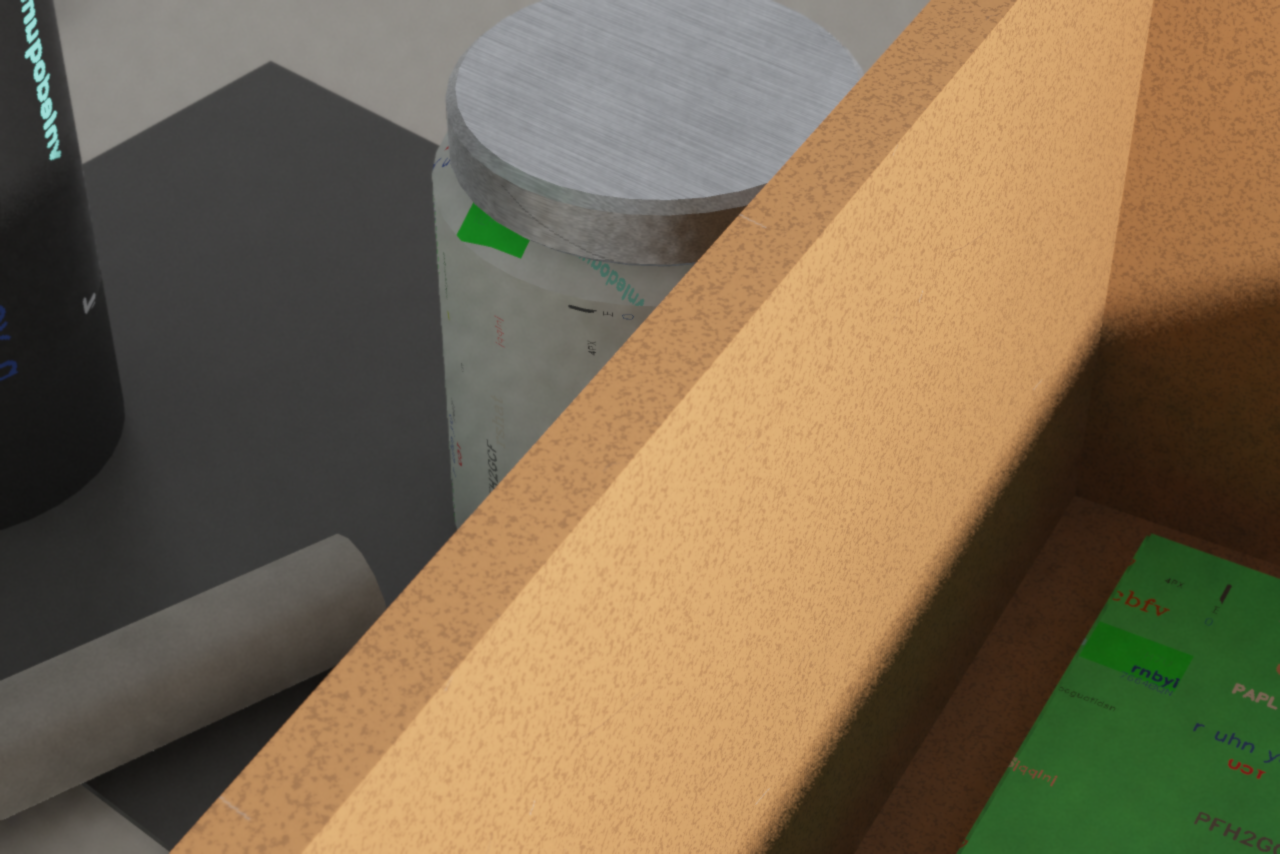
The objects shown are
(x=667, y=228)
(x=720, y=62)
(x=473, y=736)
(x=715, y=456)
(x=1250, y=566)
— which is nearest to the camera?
(x=473, y=736)

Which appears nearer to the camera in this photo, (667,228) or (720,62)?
(667,228)

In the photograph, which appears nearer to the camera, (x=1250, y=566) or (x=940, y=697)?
(x=940, y=697)

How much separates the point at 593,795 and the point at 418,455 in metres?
0.241

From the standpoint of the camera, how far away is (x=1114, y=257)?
1.635 ft

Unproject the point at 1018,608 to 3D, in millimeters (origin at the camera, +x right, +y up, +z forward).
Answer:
(80, -38, 514)

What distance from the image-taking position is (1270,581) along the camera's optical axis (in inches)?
19.80

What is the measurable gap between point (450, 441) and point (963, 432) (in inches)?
4.94

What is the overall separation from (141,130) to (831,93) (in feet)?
0.860

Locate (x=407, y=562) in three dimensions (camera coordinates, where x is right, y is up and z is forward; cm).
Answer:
(-5.1, -3.0, 52.9)

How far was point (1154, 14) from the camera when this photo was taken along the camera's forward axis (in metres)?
0.461

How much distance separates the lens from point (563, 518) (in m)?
0.288

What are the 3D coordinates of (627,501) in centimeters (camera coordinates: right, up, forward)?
(-0.2, -0.9, 30.0)

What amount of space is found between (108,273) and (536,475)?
0.340 meters

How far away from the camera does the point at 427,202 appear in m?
0.633

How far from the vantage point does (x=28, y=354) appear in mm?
515

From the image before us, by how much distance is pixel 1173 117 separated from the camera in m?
0.472

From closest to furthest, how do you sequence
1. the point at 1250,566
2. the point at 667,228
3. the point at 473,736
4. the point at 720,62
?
the point at 473,736
the point at 667,228
the point at 720,62
the point at 1250,566

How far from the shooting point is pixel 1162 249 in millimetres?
491

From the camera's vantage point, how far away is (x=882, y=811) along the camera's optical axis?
0.471 metres

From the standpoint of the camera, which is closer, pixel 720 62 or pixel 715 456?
pixel 715 456

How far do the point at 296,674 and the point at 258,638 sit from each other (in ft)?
0.042

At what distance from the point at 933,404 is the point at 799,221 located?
0.280 ft
